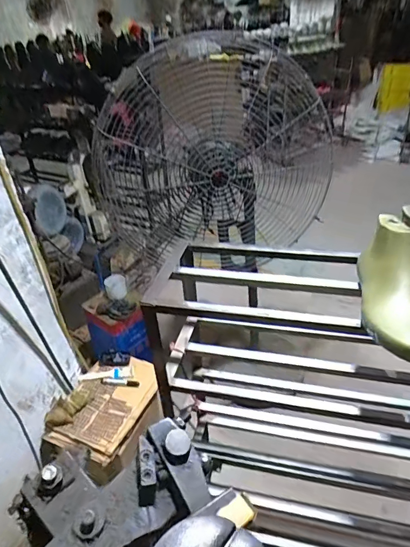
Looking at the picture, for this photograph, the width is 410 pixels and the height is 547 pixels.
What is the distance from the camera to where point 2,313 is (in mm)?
986

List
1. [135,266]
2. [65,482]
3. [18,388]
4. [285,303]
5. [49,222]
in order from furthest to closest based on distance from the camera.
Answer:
[135,266], [49,222], [18,388], [285,303], [65,482]

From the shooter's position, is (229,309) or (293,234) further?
(293,234)

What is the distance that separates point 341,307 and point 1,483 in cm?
104.3

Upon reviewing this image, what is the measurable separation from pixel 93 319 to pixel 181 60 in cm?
109.7

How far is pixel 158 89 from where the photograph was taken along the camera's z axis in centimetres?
119.1

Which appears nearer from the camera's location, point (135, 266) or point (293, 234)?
point (293, 234)

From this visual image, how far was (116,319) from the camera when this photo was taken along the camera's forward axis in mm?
1658

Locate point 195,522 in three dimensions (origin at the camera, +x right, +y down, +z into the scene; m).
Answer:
(-0.007, 0.169, 0.260)

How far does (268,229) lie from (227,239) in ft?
0.522

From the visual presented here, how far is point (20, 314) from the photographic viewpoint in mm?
1032

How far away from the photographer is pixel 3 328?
996mm

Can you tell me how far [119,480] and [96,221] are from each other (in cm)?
206.3

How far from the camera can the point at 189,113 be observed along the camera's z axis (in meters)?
1.218

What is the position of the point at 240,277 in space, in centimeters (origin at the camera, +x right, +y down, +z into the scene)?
(6.7, 0.7, 72.6)

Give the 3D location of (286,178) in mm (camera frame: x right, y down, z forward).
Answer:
(273, -318, 1279)

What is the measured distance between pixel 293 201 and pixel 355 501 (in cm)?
103.8

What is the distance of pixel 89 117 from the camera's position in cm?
200.5

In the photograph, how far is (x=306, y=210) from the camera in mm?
1435

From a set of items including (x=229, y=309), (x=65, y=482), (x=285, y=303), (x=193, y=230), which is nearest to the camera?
(x=65, y=482)

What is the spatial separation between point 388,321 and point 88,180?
2024 mm

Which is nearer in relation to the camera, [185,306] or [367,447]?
[185,306]

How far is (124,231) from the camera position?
2.589 m
